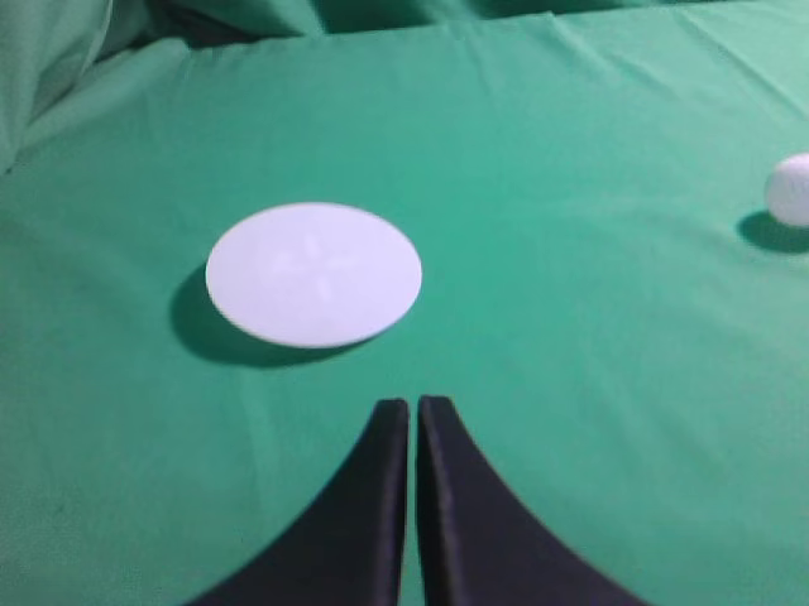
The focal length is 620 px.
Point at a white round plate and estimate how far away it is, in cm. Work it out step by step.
Position in the image: (307, 274)
Endpoints: (206, 275), (421, 275)
Span in the image = 421 - 206 = 215 px
Actual span ≈ 11.6 cm
Depth = focal length × actual span / span in the image = 620 × 11.6 / 215 = 33.5 cm
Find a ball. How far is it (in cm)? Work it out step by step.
Position in the image: (788, 186)
Endpoints: (787, 159), (787, 224)
Span in the image = 224 - 159 = 65 px
Actual span ≈ 3.6 cm
Depth = focal length × actual span / span in the image = 620 × 3.6 / 65 = 34.3 cm
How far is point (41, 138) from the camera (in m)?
0.496
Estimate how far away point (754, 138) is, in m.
0.442
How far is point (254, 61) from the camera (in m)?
0.608
